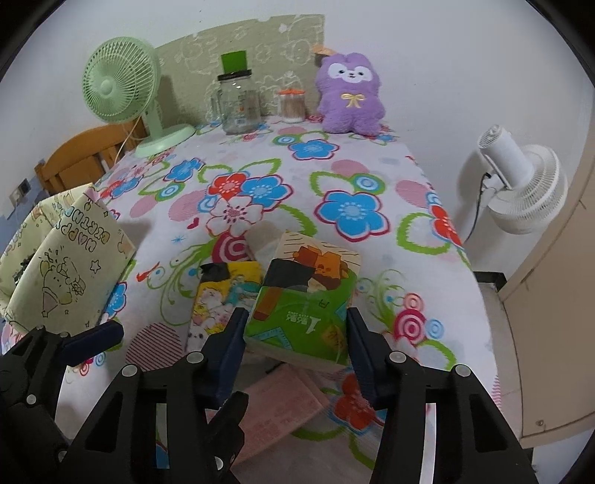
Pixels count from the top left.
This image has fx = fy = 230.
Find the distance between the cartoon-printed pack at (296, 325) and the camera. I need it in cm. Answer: Approximately 10.5 cm.
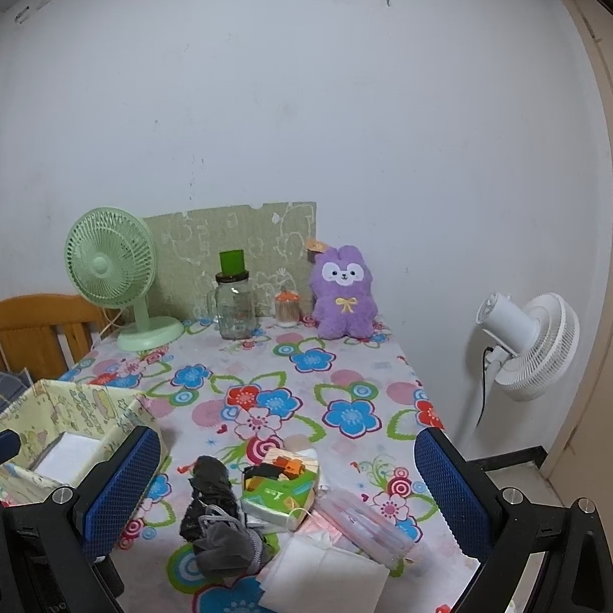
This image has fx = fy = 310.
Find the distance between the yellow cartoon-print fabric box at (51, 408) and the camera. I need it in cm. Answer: Approximately 34.3 cm.
